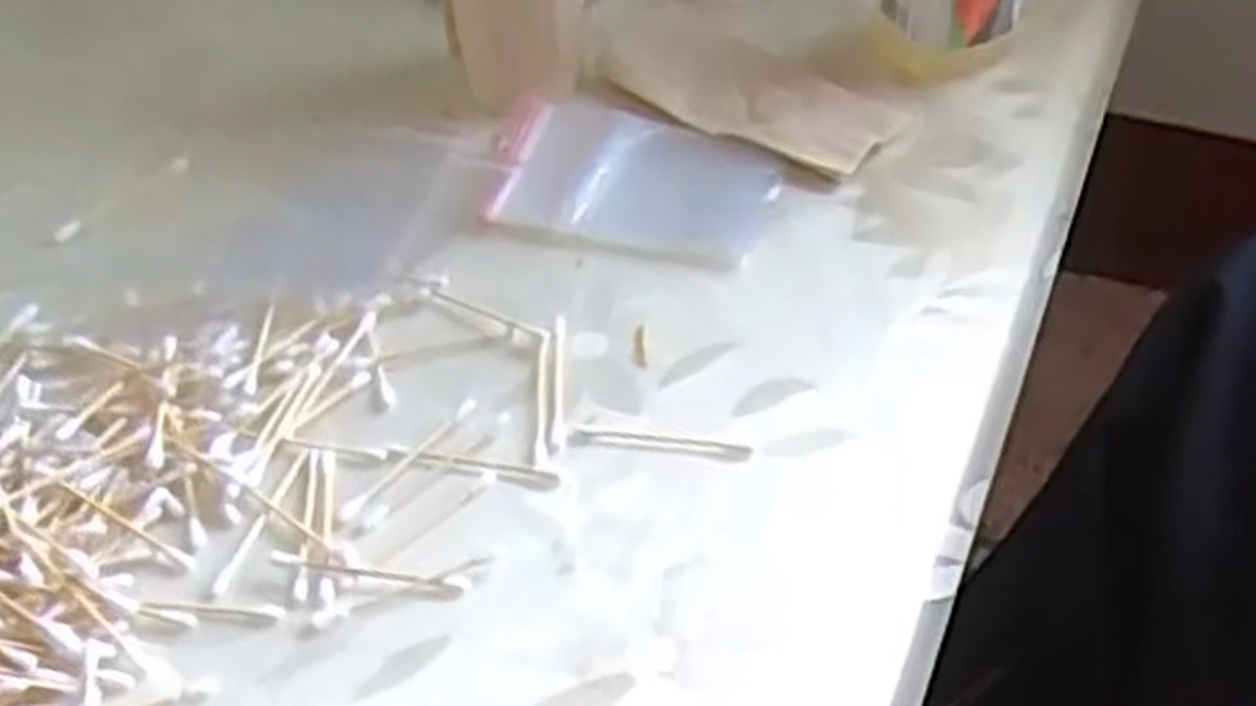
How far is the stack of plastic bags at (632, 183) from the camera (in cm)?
58.3
